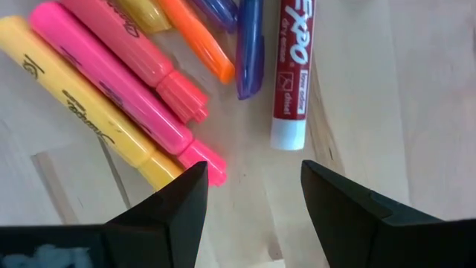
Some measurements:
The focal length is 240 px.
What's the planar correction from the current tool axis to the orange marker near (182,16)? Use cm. To line the gripper up with the orange marker near (182,16) in its own frame, it should move 3.7 cm to the left and 6.7 cm up.
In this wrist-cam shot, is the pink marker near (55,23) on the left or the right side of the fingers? Confirmed: left.
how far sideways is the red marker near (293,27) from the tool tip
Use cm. 1.7 cm to the right.
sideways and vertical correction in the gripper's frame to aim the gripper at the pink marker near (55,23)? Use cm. To center the pink marker near (55,23) on the tool axis, the gripper moves 9.4 cm to the left and 6.4 cm up.
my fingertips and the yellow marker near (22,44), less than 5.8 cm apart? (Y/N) N
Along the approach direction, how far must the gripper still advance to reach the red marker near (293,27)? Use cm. 2.9 cm more.
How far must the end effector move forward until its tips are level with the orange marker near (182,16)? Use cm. Still 3.4 cm.
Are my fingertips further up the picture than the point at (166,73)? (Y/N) N.
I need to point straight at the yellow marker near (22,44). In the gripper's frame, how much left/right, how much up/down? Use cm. Aligning the claw with the yellow marker near (22,44) in the gripper frame takes 11.0 cm to the left and 5.5 cm up.
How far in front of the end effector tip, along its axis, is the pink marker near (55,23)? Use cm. Roughly 2.6 cm ahead of the tips.
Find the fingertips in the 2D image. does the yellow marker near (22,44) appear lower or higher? The yellow marker near (22,44) is higher in the 2D image.
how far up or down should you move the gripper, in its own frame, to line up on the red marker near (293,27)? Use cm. Just 6.2 cm up.
